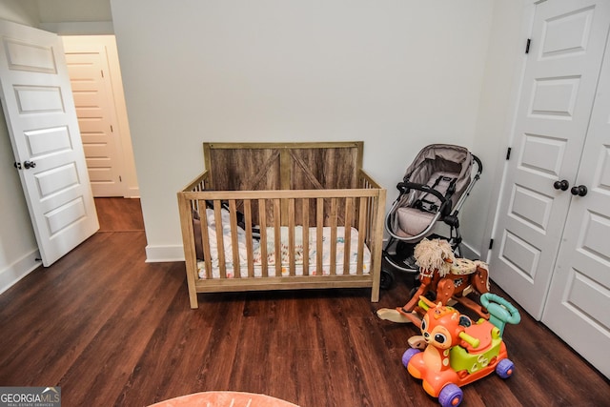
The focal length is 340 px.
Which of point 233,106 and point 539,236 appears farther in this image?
point 233,106

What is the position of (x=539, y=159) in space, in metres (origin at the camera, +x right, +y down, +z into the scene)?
(1.59, -0.30, 2.28)

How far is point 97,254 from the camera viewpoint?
3.34 m

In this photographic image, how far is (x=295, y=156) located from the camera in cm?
299

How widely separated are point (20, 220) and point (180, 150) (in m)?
1.49

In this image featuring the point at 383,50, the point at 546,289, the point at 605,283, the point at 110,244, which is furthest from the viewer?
the point at 110,244

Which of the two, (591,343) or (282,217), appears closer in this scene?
(591,343)

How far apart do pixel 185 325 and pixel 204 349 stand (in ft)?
0.99

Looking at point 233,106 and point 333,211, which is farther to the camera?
point 233,106

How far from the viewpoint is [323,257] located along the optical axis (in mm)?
2633

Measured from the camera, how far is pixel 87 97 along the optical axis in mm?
4859

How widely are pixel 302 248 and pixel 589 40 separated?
216cm

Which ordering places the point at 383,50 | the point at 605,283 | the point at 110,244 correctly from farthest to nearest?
the point at 110,244 → the point at 383,50 → the point at 605,283

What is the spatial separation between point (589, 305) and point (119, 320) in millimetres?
2976

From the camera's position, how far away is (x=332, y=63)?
9.27ft

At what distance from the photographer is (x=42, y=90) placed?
2957 millimetres

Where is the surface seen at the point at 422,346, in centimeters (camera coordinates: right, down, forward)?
(69, 84, 197)

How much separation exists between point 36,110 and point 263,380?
293 centimetres

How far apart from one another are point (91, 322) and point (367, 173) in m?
2.37

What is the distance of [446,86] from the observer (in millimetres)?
2939

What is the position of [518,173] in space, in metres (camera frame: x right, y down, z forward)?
(1.58, -0.22, 2.49)

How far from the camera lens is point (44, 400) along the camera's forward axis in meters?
1.75

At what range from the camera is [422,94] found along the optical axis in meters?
2.95
